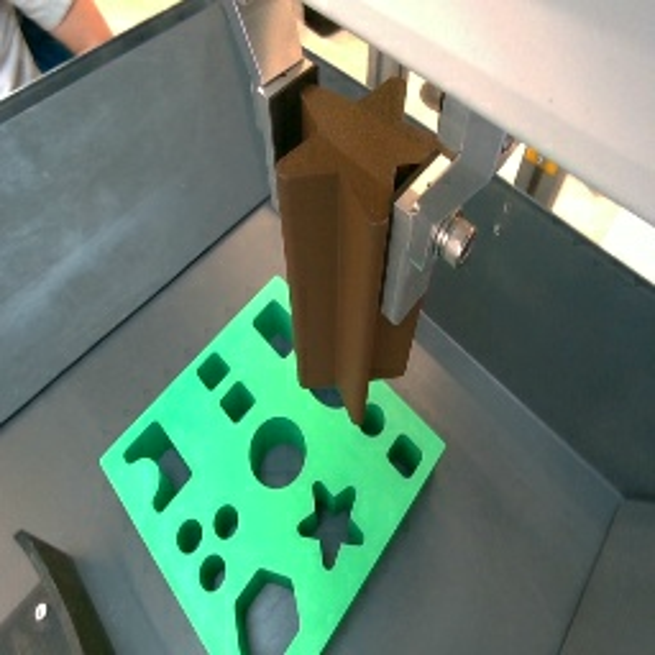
the spot at 300,592 distance from viewpoint - 31.3 cm
the spot at 507,269 depth - 38.2 cm
shallower of the spot at 223,454 and the spot at 392,154 - the spot at 392,154
the spot at 16,226 distance from lens - 41.8 cm
viewer distance to the spot at 505,390 - 44.2 cm
the spot at 402,221 range from camera - 10.8 cm
